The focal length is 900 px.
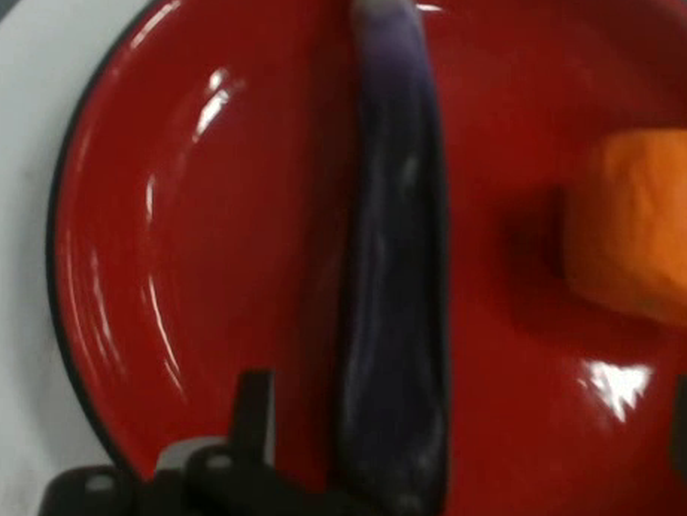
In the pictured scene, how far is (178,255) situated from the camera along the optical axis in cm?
30.5

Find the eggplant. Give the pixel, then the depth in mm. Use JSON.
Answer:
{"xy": [394, 276], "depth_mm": 269}

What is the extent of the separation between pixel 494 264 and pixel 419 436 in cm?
8.0

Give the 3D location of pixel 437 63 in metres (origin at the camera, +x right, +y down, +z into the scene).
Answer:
(0.035, -0.072, 0.333)

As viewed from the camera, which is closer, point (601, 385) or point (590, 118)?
point (601, 385)

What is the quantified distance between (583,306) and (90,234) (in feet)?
0.539

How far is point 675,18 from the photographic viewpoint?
32.5cm

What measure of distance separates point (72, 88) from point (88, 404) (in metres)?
0.128

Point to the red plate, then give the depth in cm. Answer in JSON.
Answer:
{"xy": [190, 173], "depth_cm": 31.4}

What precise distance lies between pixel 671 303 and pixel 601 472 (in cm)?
5.9

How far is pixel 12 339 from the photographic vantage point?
29.9 centimetres

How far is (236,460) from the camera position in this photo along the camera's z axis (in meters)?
0.129

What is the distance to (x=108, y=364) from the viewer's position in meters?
0.271

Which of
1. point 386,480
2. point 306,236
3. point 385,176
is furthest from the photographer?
point 306,236

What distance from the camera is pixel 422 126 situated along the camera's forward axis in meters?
0.286

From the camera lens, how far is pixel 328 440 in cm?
26.2

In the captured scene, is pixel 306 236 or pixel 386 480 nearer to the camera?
pixel 386 480

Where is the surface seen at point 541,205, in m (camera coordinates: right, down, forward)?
(0.070, -0.019, 0.319)

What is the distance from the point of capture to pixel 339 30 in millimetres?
333
